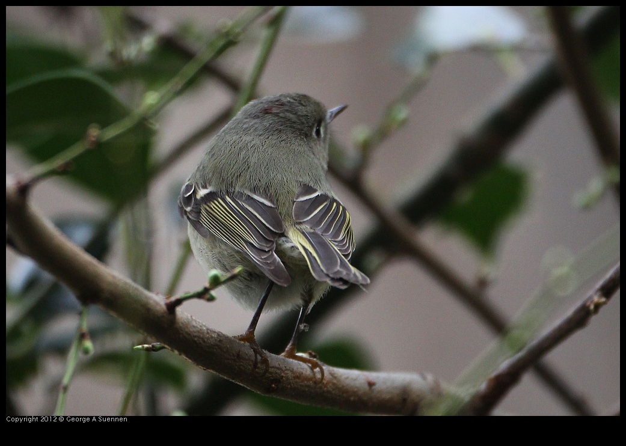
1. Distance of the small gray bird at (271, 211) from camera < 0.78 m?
Yes
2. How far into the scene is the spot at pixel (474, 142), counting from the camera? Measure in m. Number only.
0.450
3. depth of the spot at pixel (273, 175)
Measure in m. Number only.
0.336
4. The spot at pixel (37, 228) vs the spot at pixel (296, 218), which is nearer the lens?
spot at pixel (37, 228)
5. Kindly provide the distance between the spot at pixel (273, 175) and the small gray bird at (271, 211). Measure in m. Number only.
0.025
